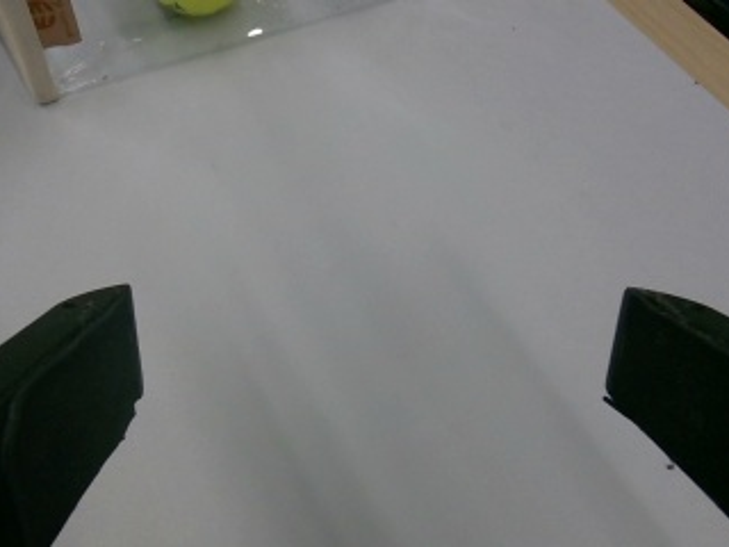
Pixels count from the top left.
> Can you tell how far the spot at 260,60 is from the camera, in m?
approx. 0.272 m
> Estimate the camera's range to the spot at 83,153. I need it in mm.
approx. 225 mm
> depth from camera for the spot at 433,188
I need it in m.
approx. 0.253 m
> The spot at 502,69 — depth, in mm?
approx. 302 mm
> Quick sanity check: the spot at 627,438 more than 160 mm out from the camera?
yes
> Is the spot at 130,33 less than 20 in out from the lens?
yes
